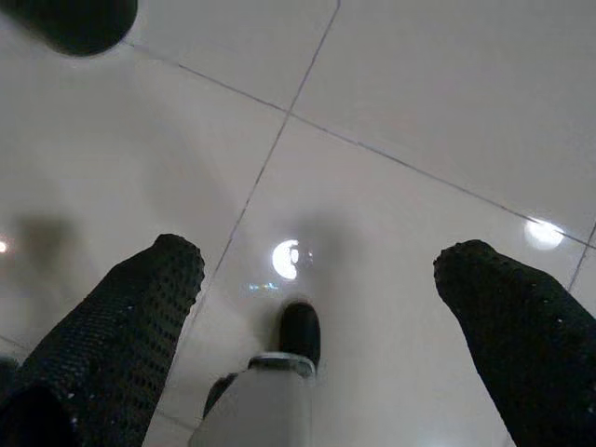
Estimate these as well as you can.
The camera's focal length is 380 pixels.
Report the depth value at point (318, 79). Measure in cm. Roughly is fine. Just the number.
64

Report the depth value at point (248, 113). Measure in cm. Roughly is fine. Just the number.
64

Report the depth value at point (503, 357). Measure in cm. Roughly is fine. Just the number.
7

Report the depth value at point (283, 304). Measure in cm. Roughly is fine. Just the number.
61

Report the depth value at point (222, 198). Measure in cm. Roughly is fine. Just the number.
63

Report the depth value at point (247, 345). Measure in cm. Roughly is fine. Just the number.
61

